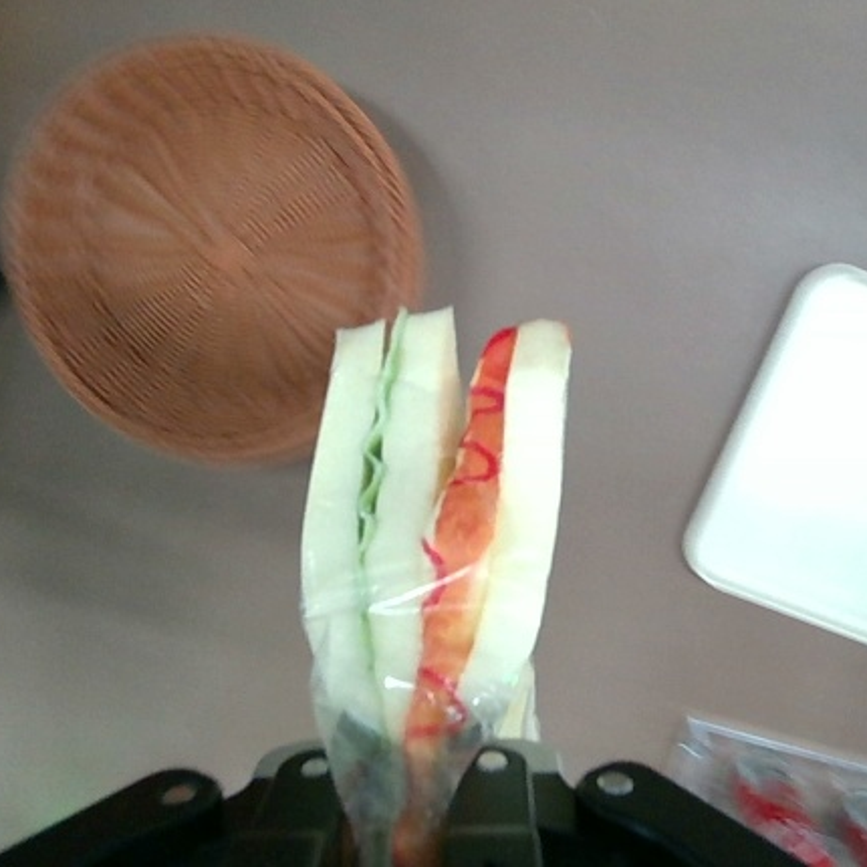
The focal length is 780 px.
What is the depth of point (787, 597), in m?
0.615
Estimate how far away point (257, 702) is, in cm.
65.5
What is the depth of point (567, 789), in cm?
11.5
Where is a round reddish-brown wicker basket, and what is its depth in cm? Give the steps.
Pixel: (208, 210)
Edges: (88, 406), (323, 75)
Size in the image = √((323 − 88)² + (406 − 75)²) = 406 px
True size ≈ 28.6 cm
Depth = focal length × true size ÷ size in the image = 780 × 28.6 ÷ 406 = 54.9 cm
